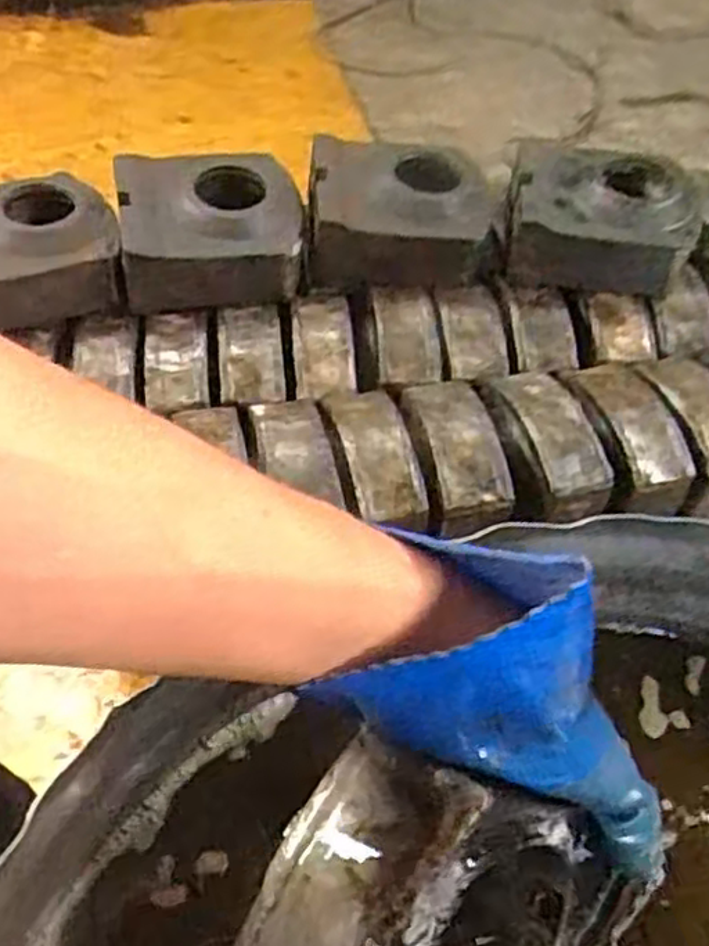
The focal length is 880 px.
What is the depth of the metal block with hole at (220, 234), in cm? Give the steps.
Endpoints: (119, 234), (302, 234)
Real size ≈ 19.1 cm
Apparent size = 302 - 119 = 183 px
Distance = focal length × real size / apparent size = 880 × 19.1 / 183 = 91.8 cm
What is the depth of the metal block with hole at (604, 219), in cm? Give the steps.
Endpoints: (509, 219), (703, 219)
Real size ≈ 20.4 cm
Apparent size = 703 - 509 = 194 px
Distance = focal length × real size / apparent size = 880 × 20.4 / 194 = 92.5 cm
